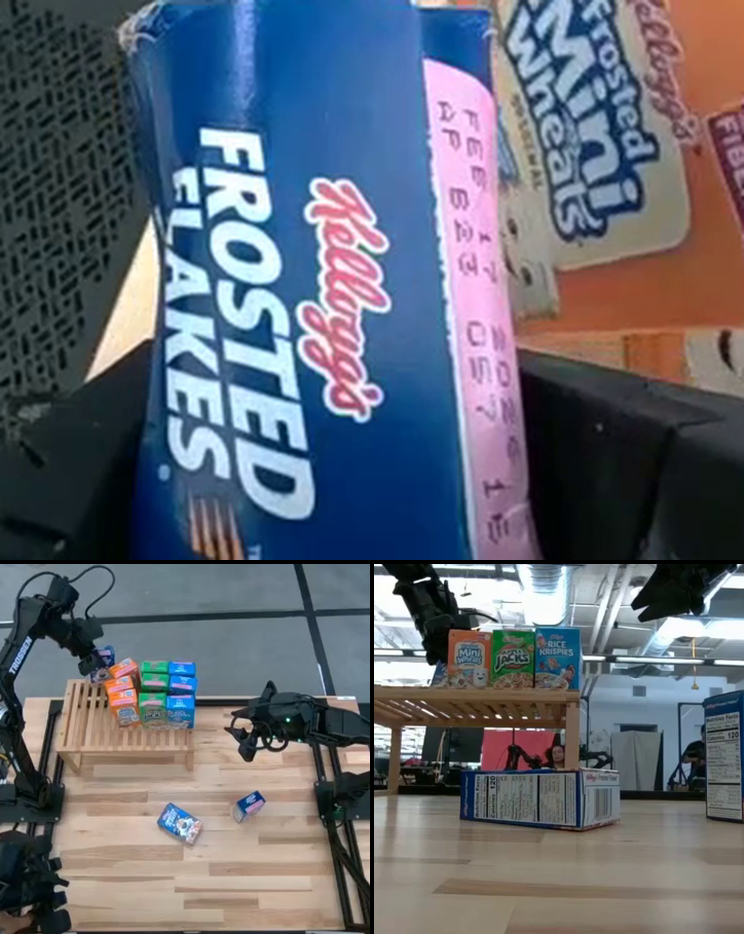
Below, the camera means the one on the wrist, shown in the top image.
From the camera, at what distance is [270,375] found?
0.07 meters

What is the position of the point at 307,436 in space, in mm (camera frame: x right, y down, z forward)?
(-5, 13, 69)

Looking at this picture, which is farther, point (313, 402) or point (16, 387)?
point (16, 387)

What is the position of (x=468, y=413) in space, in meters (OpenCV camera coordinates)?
(0.008, 0.011, 0.073)

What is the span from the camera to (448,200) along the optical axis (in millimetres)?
77

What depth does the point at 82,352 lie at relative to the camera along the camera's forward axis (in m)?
0.59

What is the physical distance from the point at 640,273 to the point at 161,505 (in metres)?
0.09

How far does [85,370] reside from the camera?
0.59 metres

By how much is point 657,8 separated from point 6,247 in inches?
22.78

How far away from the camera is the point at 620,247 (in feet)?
0.44

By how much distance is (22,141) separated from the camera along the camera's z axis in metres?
0.61

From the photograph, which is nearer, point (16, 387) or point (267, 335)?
point (267, 335)

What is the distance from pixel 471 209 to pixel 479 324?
0.036ft

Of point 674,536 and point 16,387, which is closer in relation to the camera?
point 674,536

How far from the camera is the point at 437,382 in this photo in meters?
0.07

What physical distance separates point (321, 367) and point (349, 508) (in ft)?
0.04

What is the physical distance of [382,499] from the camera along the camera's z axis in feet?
0.23

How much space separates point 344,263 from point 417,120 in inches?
0.63

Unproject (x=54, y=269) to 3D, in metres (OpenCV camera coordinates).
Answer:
(-0.242, -0.008, 0.599)

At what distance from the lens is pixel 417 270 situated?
2.92 inches
